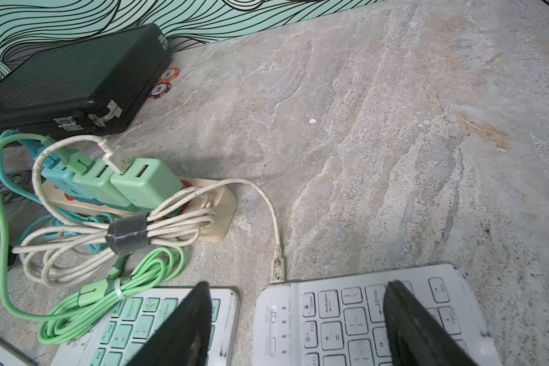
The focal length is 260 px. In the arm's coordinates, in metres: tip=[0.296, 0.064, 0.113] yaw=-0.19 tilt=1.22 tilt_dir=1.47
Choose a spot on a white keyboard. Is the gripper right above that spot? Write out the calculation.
White keyboard: pixel (356, 331)
Going straight down, the gripper lands at: (330, 346)
Gap right in the image ≈ 0.019 m
Gap up in the image ≈ 0.008 m
Image right, in the arm's axes = (cos(yaw), sin(yaw)) = (cos(-0.19), sin(-0.19)) = (0.982, -0.189)
Image up, in the arm's axes = (-sin(yaw), cos(yaw)) = (0.189, 0.982)
Move = gap right * image right + gap up * image up = 0.019 * (0.982, -0.189) + 0.008 * (0.189, 0.982) = (0.020, 0.004) m
Goal = tip + move = (0.296, 0.064) + (0.020, 0.004) = (0.316, 0.068) m
Distance to move = sqrt(0.020^2 + 0.004^2) = 0.02040 m
Lined up (within 0.02 m)? 0.02040 >= 0.02, so no
